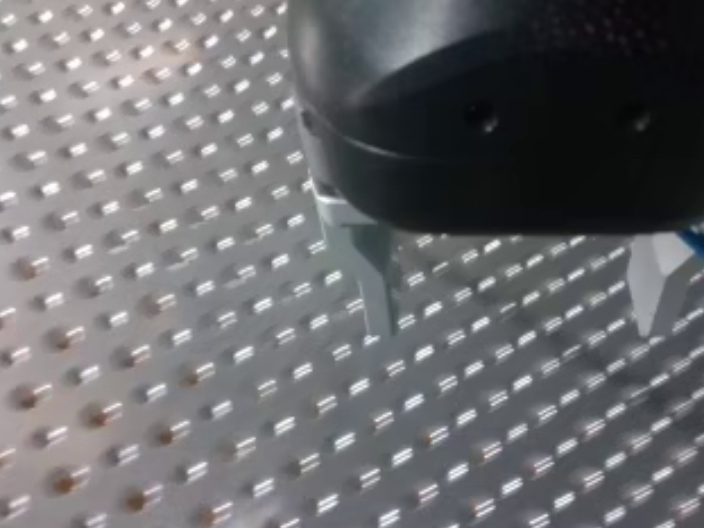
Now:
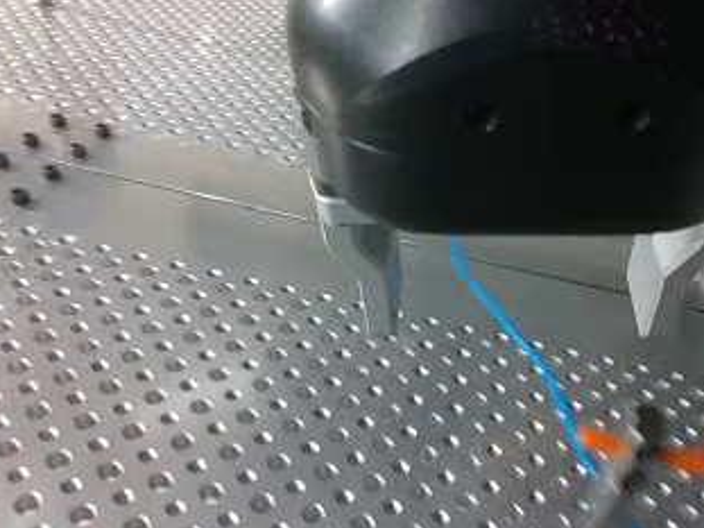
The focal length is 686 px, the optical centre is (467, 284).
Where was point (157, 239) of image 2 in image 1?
out of view
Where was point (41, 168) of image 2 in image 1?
out of view
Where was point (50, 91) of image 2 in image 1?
out of view
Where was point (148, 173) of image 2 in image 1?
out of view
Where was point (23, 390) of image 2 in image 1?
out of view
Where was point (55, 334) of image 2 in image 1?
out of view
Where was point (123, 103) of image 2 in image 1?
out of view
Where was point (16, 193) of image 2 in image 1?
out of view
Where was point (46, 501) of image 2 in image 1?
out of view
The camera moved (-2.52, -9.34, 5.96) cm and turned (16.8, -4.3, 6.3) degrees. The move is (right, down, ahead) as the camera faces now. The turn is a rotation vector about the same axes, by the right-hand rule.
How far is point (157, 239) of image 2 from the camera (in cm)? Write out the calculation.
Match in image 1: out of view, so can't triangulate
Depth ≈ 38.5 cm
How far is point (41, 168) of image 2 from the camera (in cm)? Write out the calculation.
Match in image 1: out of view, so can't triangulate
Depth ≈ 40.8 cm
